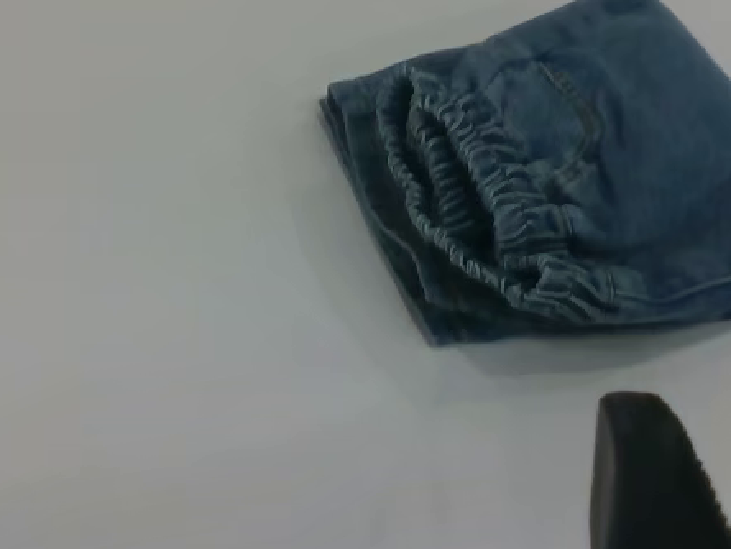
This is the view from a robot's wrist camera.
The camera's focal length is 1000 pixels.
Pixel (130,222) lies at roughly 536 mm from the camera.
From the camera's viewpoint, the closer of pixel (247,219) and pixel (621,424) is pixel (621,424).
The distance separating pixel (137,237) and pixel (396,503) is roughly 196 mm.
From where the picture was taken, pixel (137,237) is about 532 mm away.
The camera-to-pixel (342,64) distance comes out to 631 mm.
